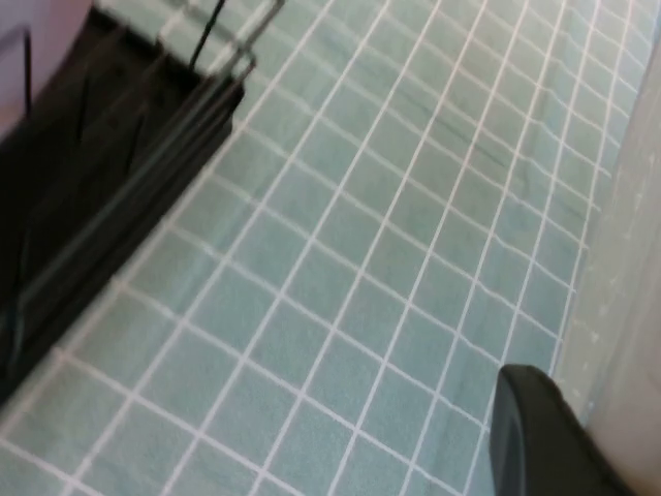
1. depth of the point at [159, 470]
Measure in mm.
334 millimeters
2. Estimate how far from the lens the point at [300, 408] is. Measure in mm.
384 millimeters
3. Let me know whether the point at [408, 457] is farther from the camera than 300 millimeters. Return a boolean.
True
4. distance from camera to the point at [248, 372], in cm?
38.0 centimeters
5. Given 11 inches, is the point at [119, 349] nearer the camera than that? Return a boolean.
False
